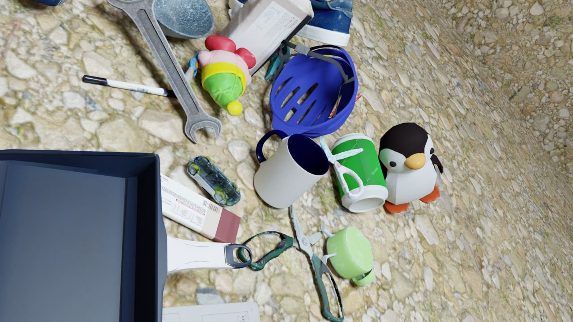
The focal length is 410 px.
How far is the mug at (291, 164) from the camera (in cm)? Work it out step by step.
Edge pixels: (281, 130), (281, 208)
True size across the line of sight ≈ 12.3 cm
Size in the image = 208 - 130 = 78 px
Distance = focal length * true size / size in the image = 410 * 12.3 / 78 = 64.7 cm
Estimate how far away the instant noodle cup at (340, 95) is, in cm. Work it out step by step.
Edge pixels: (311, 50), (331, 118)
True size across the line of sight ≈ 15.4 cm
Size in the image = sqrt((331 - 311)^2 + (118 - 50)^2) = 71 px
Distance = focal length * true size / size in the image = 410 * 15.4 / 71 = 88.9 cm
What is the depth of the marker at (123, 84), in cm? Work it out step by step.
Edge pixels: (82, 77), (174, 94)
True size across the line of sight ≈ 13.4 cm
Size in the image = sqrt((174 - 82)^2 + (94 - 77)^2) = 94 px
Distance = focal length * true size / size in the image = 410 * 13.4 / 94 = 58.4 cm
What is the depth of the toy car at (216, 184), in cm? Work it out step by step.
Edge pixels: (191, 158), (236, 203)
True size across the line of sight ≈ 9.0 cm
Size in the image = sqrt((236 - 191)^2 + (203 - 158)^2) = 64 px
Distance = focal length * true size / size in the image = 410 * 9.0 / 64 = 57.7 cm
